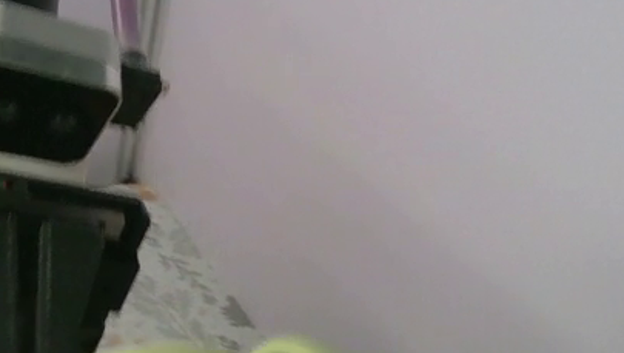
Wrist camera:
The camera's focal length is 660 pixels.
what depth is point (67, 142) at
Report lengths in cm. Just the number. 19.8
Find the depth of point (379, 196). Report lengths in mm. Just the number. 616
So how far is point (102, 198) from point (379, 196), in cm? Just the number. 40.7
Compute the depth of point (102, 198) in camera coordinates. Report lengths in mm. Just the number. 231
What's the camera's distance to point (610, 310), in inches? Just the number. 18.1
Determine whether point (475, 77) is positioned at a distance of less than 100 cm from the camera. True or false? True
